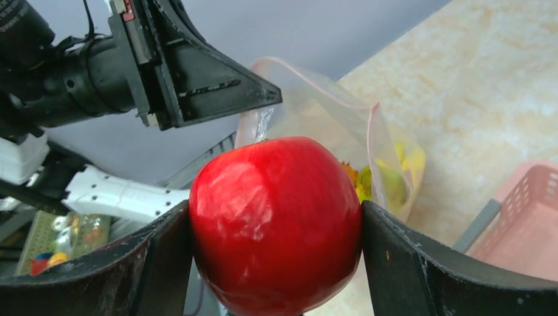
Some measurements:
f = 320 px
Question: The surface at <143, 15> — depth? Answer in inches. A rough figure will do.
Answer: 9 in

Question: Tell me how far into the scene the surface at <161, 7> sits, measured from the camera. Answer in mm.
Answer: 228 mm

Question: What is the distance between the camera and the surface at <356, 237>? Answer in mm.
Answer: 124 mm

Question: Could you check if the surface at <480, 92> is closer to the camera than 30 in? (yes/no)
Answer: Yes

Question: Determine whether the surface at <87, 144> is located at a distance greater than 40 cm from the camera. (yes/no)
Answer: Yes

